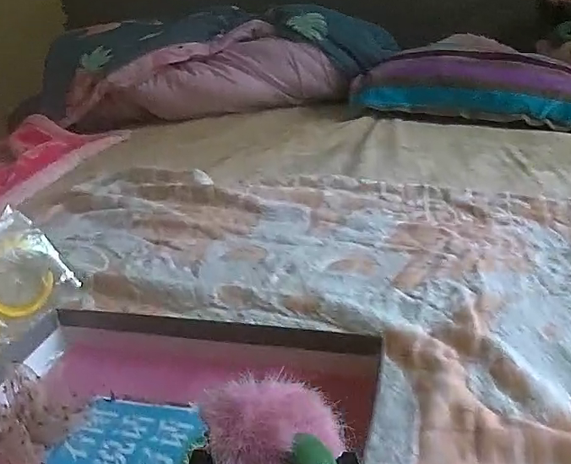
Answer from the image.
Determine whether pixel x=388, y=73 or pixel x=329, y=171 is closer to the camera.
Answer: pixel x=329, y=171
How far is pixel x=372, y=392 to pixel x=527, y=438? Round it.
Answer: roughly 12 cm
Is it more than 300 cm from the camera to pixel x=112, y=130? Return a boolean.
Answer: false
Can you tell if pixel x=171, y=249 is closer to the camera than pixel x=372, y=392? Return a boolean.
Answer: false
So how far away from us is pixel x=456, y=234 in this picture? Round it.
Answer: roughly 60 cm
Depth estimate for pixel x=527, y=438, please. Round it.
Answer: roughly 29 cm
For the log: distance between pixel x=388, y=73 and pixel x=329, y=171? Round it.
Answer: roughly 47 cm
